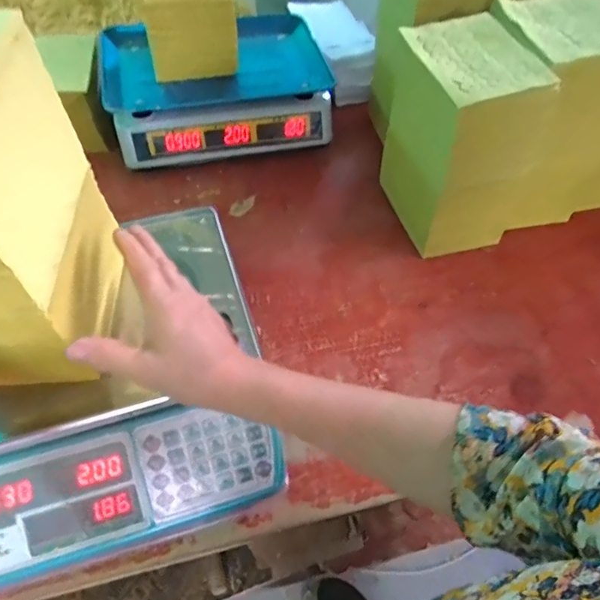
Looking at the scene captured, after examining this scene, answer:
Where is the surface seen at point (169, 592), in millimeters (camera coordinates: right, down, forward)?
(-240, 539, 868)

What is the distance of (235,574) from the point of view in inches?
34.78

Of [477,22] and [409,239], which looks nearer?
[477,22]

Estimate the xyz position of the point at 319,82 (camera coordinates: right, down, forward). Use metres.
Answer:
(0.029, -0.323, 0.727)

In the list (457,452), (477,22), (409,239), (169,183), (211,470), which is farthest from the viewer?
(169,183)

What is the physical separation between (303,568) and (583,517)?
2.448ft

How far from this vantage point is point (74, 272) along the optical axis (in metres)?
0.396

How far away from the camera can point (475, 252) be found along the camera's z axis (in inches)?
25.98

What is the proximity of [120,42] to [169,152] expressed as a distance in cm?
22.3

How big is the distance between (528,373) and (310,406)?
1.065 feet

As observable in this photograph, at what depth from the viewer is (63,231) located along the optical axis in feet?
1.249

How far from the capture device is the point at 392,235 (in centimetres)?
69.1

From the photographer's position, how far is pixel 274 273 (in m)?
0.644

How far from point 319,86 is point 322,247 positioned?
250 mm

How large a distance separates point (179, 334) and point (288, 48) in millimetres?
601

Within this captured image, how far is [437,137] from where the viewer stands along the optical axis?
53.9cm

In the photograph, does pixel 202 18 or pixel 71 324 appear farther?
pixel 202 18

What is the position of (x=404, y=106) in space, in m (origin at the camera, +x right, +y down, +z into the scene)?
(0.131, -0.241, 0.603)

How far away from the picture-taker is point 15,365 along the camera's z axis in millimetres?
399

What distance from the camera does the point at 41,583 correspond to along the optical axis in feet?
1.400

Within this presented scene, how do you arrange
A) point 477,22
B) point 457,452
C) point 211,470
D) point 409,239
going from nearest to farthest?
point 457,452
point 211,470
point 477,22
point 409,239

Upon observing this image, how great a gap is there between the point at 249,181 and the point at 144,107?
17.5 centimetres

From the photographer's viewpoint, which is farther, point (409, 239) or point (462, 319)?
point (409, 239)
